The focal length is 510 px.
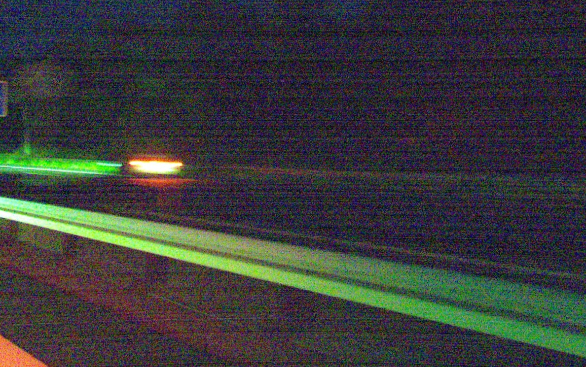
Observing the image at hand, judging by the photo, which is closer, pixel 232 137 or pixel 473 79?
pixel 473 79

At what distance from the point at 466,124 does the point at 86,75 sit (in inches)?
1533

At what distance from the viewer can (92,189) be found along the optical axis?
10.2m

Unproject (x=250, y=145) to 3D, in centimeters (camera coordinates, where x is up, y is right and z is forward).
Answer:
(276, -325, 3834)

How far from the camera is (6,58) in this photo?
71.6m

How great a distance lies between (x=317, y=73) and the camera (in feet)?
114

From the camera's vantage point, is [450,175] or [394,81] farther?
[394,81]

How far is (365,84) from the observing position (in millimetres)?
30420

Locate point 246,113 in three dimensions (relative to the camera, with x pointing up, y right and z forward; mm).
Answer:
(5166, -3507, 38028)

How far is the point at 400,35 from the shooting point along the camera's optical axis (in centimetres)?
2775

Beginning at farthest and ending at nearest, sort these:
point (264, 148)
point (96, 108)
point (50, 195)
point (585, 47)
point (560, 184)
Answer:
point (96, 108) → point (264, 148) → point (585, 47) → point (560, 184) → point (50, 195)

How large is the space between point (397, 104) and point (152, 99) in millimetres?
25239

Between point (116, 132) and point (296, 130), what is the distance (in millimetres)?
23238

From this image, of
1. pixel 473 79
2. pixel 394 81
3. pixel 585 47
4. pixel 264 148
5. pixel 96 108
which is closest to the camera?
pixel 585 47

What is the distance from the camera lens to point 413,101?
30.7 metres

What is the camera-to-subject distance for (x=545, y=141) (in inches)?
950

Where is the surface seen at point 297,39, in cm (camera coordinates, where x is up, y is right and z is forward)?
(942, 29, 3354)

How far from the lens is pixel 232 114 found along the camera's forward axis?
128ft

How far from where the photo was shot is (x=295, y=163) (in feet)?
113

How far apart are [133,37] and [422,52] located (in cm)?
3515

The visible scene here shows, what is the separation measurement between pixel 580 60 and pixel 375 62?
11.0m

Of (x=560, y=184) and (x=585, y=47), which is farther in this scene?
(x=585, y=47)

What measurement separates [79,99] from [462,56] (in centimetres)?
4556
